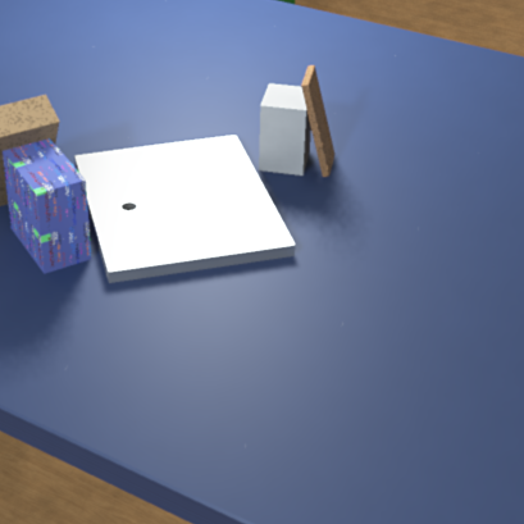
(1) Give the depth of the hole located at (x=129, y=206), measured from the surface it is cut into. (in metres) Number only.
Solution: 0.007
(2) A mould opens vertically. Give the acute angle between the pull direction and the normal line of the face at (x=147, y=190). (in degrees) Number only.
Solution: 0
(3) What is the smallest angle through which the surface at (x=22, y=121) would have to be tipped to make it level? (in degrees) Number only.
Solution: 25
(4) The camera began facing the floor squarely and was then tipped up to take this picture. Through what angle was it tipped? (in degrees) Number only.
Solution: 54
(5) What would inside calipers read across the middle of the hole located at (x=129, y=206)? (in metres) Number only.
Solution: 0.016
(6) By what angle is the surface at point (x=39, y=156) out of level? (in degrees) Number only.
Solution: 0
